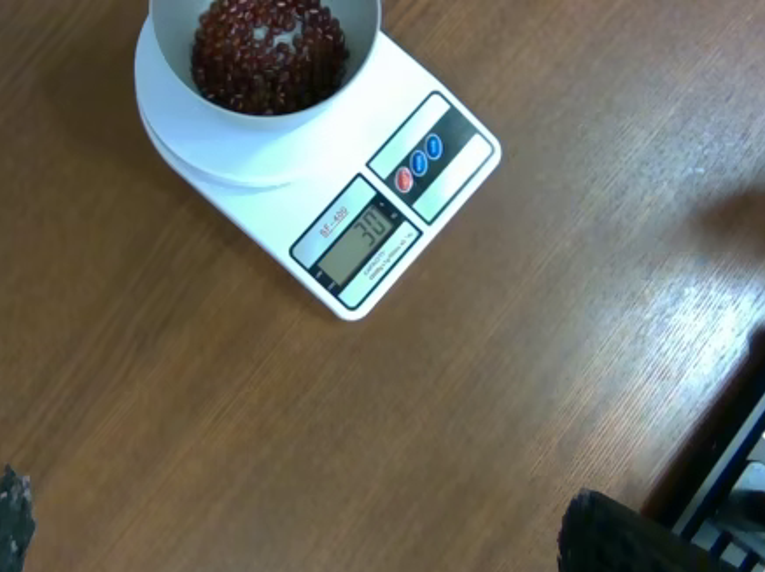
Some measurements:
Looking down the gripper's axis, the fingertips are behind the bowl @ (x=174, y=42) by 28 centimeters.
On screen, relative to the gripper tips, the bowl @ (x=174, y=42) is higher.
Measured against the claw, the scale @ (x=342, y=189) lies right.
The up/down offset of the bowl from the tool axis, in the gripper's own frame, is 7 centimeters up.
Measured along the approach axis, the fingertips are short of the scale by 28 centimeters.
